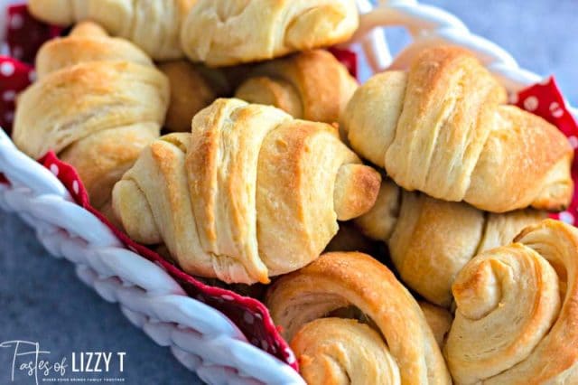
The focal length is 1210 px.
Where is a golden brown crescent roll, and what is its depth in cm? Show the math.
Location: (245, 192)
Edge pixels: (113, 205), (378, 178)
Apparent size = √((378 - 113)² + (205 - 178)²) = 266 px
Physical size ≈ 9.5 cm
Depth = focal length · physical size / apparent size = 1210 · 9.5 / 266 = 43.2 cm
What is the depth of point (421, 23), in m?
0.52
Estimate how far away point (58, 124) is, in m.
0.47
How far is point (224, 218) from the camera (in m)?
0.42
